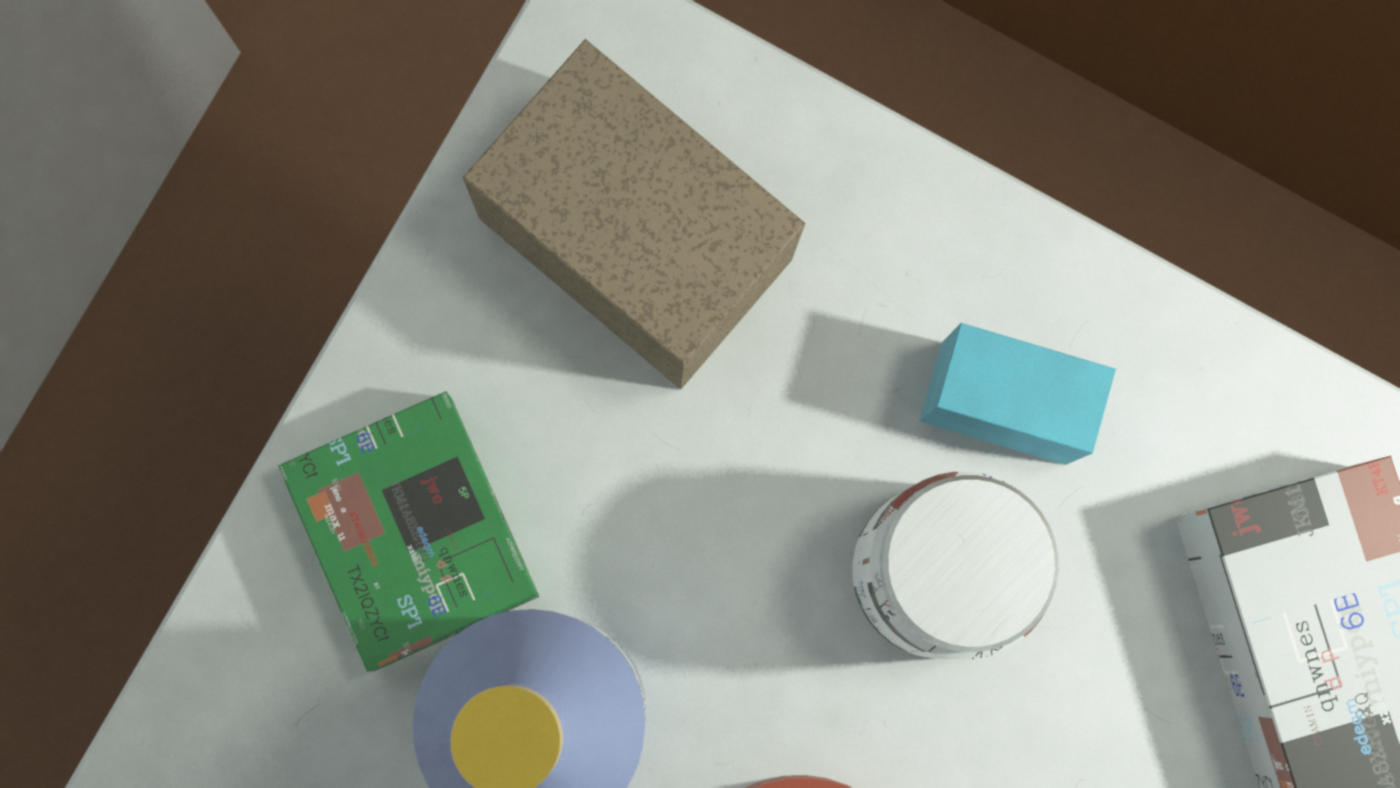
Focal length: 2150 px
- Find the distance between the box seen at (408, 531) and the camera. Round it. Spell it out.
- three feet
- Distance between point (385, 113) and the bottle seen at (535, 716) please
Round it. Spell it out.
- four feet
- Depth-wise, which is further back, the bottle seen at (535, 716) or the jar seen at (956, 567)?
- the jar
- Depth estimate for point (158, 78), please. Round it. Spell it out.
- five feet
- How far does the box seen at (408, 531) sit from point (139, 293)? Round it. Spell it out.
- three feet
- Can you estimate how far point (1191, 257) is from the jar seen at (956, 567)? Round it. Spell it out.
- three feet
